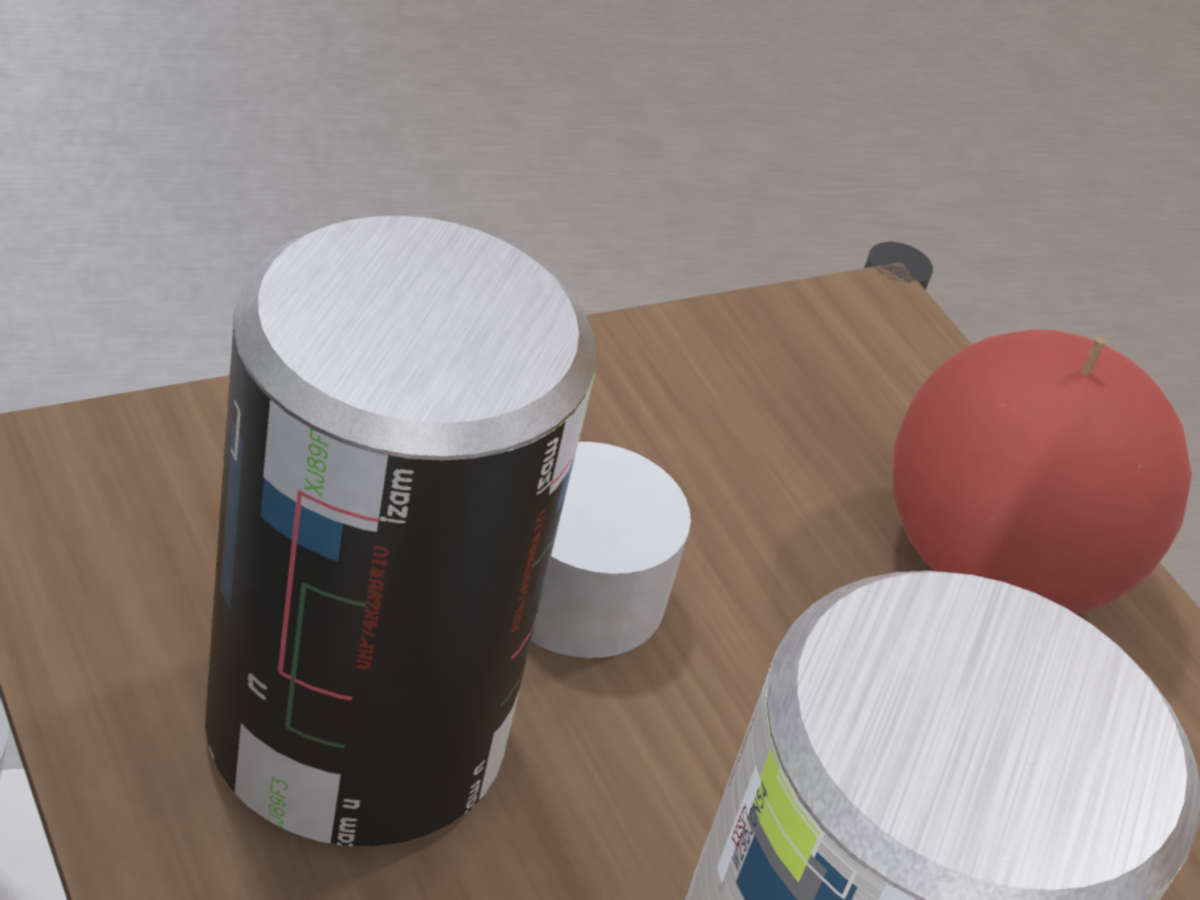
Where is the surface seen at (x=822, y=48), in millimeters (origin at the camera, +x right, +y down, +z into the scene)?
(314, -566, 2744)

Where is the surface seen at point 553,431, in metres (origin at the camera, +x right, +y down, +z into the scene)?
(-0.008, -0.003, 0.342)

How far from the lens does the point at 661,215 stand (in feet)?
7.796

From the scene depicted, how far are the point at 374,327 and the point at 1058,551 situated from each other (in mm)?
191

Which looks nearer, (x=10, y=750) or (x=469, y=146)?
(x=10, y=750)

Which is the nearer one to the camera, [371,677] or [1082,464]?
[371,677]

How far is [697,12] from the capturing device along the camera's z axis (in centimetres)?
275.4

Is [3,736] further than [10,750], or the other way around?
[10,750]

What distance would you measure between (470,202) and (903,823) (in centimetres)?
206.4

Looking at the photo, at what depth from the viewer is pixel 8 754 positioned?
1635 mm

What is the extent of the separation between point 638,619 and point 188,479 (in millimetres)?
118

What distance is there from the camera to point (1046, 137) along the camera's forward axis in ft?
8.784

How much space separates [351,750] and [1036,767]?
0.454 feet

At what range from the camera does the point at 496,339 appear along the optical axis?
350mm

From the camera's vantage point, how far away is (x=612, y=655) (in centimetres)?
46.3

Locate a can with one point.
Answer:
(386, 521)

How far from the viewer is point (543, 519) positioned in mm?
362

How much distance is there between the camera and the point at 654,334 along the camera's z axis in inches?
21.89
